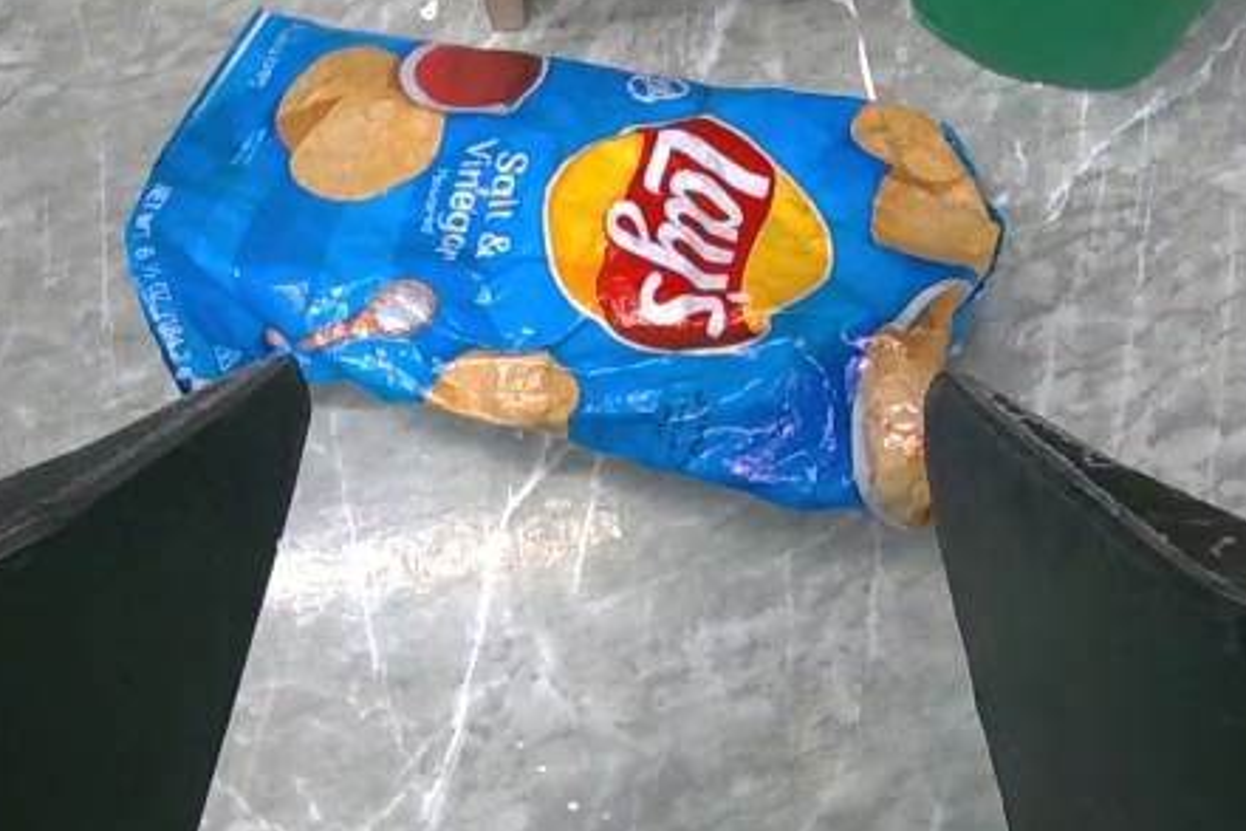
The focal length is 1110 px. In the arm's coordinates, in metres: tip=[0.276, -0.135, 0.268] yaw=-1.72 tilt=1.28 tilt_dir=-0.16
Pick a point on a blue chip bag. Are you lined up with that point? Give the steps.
Blue chip bag: pixel (699, 281)
Spot straight below the gripper: (626, 599)
Offset right in the picture ~ 0.022 m
Offset up in the picture ~ 0.091 m
Picture right, in the arm's axes = (cos(yaw), sin(yaw)) = (cos(-1.72), sin(-1.72)) = (-0.149, -0.989)
Picture up, in the arm's axes = (-sin(yaw), cos(yaw)) = (0.989, -0.149)
Move = offset right * picture right + offset up * picture up = 0.022 * (-0.149, -0.989) + 0.091 * (0.989, -0.149) = (0.087, -0.035) m
Target = tip + move = (0.276, -0.135) + (0.087, -0.035) = (0.363, -0.170) m
Distance to move = sqrt(0.087**2 + (-0.035)**2) = 0.094 m
Lined up (within 0.02 m)? 0.094 >= 0.02, so no
